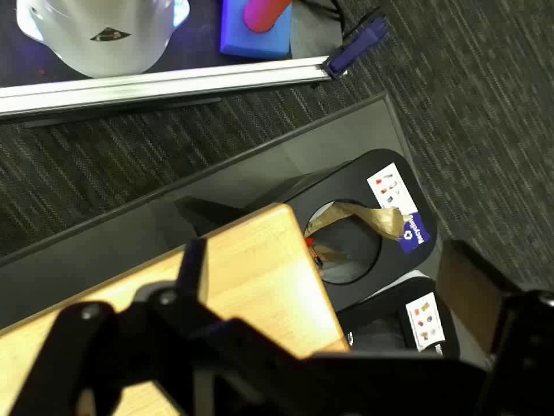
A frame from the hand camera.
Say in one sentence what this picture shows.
A gripper's camera looks down on dark bins with labels on top, next to a light wooden surface and a dark table holding a shiny white object.

Quick one: depth of the black recycling bin at (x=397, y=264), in feet?
about 3.4 ft

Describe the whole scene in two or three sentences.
Seen from above, a dark bin with a round opening has crumpled brown material in it and a label on its lid, with another dark bin beside it. A light wooden surface is at the lower left, partly covered by the black gripper, and a dark table at the top holds a shiny white object and a blue block-like item with a red piece on it. The floor is covered with dark patterned carpet.

